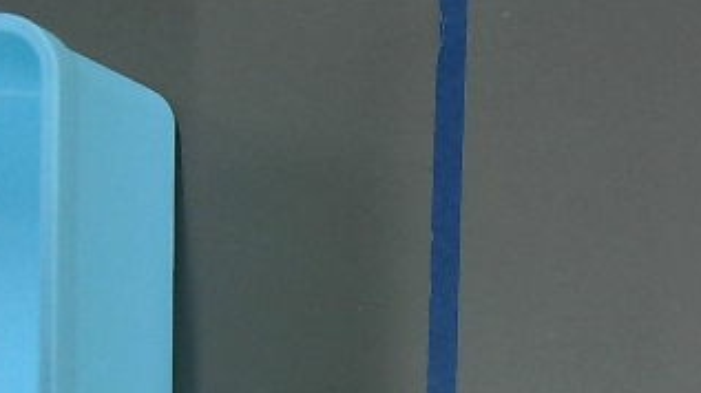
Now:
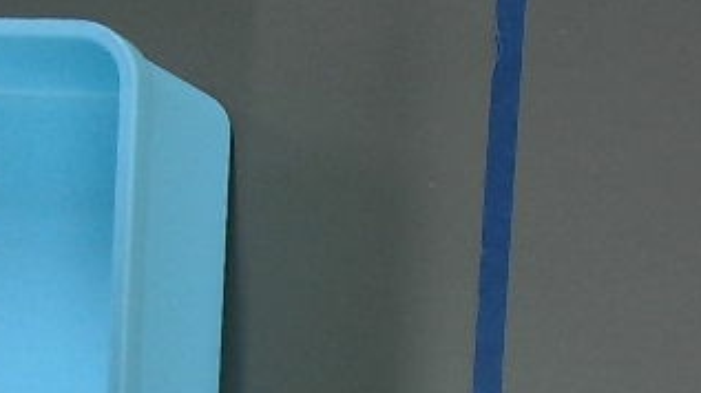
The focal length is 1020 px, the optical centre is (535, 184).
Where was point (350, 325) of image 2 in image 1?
[303, 317]
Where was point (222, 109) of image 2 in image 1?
[165, 104]
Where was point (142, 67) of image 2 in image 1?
[66, 60]
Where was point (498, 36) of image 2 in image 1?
[442, 21]
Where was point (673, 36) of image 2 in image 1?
[617, 15]
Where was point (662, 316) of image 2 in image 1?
[615, 297]
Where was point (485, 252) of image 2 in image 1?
[436, 239]
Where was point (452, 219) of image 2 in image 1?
[401, 207]
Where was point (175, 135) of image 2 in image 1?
[108, 129]
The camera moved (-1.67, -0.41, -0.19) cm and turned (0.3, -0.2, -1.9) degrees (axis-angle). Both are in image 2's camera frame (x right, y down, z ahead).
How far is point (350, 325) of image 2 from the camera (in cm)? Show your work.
Same point in image 1: (303, 317)
Lens distortion: small
Without the rotation = (303, 317) rotated by (-0.3, 0.2, 1.9) degrees = (302, 315)
Disparity in x = 302 − 350 = -48 px
Pixels from centre = 302 − 535 = -233 px
Depth = (focal length × move right − pixels from centre × move ahead) ÷ disparity = (1020 × (-1.67) − (-233) × (-0.19)) ÷ (-48) = (-1703.4 − 44.27) ÷ (-48) = -1747.67 ÷ (-48) = 36.4 cm
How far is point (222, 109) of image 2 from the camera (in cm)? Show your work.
Same point in image 1: (165, 104)
Lens distortion: small
Without the rotation = (165, 104) rotated by (-0.3, 0.2, 1.9) degrees = (172, 97)
Disparity in x = 172 − 222 = -50 px
Pixels from centre = 172 − 535 = -363 px
Depth = (focal length × move right − pixels from centre × move ahead) ÷ disparity = (1020 × (-1.67) − (-363) × (-0.19)) ÷ (-50) = (-1703.4 − 68.97) ÷ (-50) = -1772.37 ÷ (-50) = 35.4 cm
